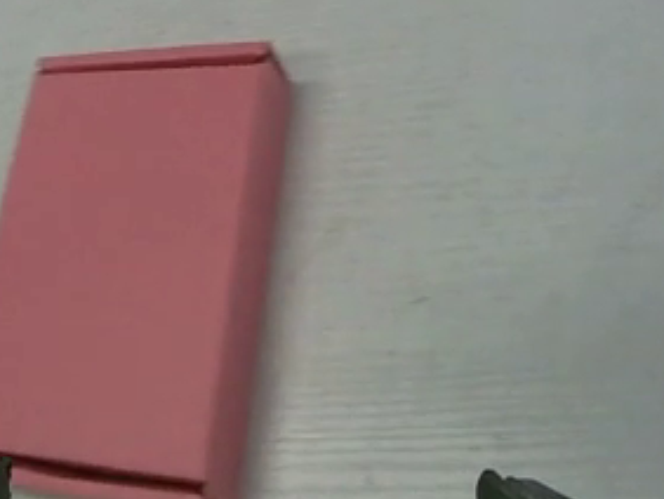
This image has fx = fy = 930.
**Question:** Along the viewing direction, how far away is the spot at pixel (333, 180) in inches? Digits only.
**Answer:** 10.6

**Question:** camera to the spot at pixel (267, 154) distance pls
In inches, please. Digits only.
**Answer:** 10.4

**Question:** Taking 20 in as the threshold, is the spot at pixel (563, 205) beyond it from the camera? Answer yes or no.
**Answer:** no

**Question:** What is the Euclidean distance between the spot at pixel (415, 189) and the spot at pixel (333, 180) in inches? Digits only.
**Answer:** 1.0

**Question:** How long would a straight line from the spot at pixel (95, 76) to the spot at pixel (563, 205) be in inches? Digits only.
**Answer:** 5.5

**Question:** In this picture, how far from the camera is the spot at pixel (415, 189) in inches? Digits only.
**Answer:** 10.3

